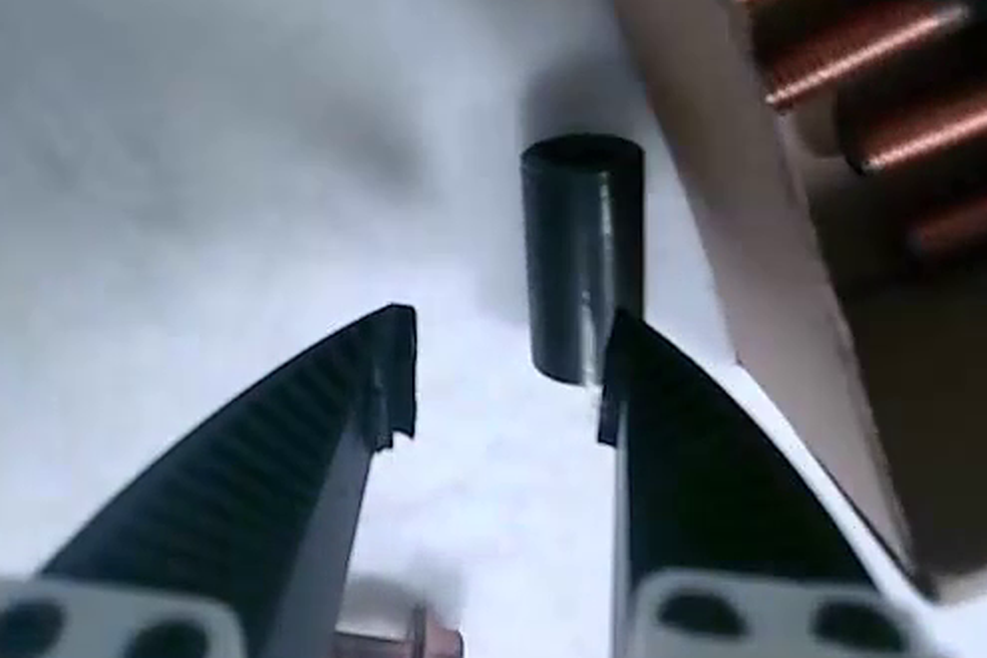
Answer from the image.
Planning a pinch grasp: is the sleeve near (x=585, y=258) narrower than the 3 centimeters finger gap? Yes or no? yes
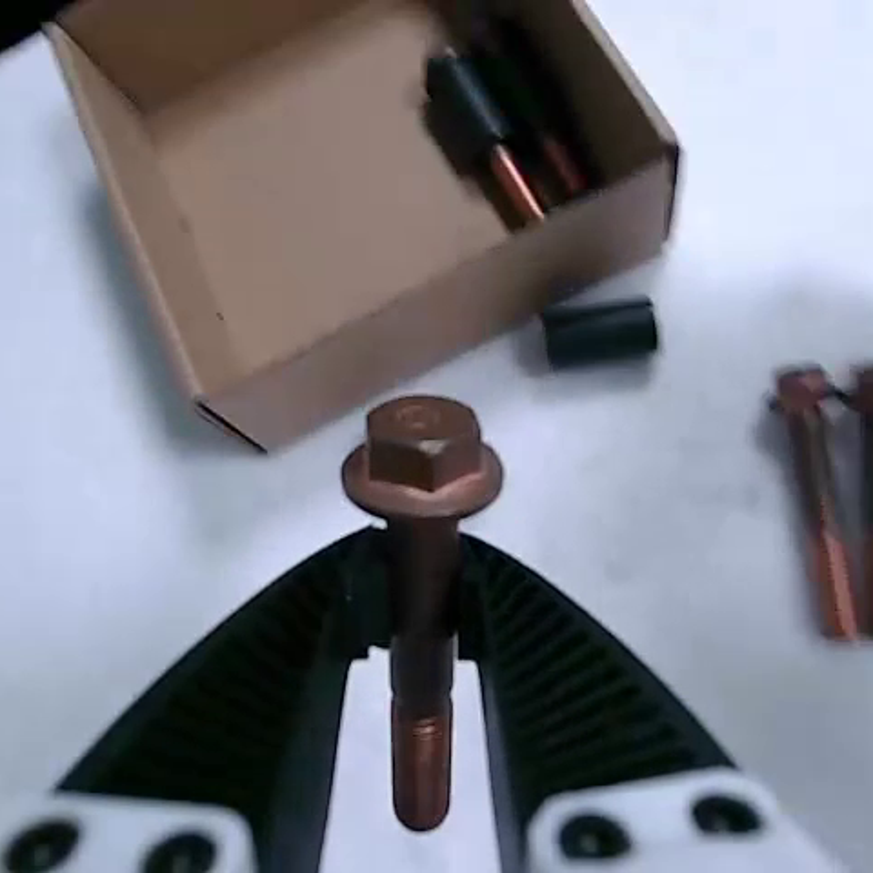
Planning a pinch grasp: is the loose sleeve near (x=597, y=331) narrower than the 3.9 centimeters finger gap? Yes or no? yes
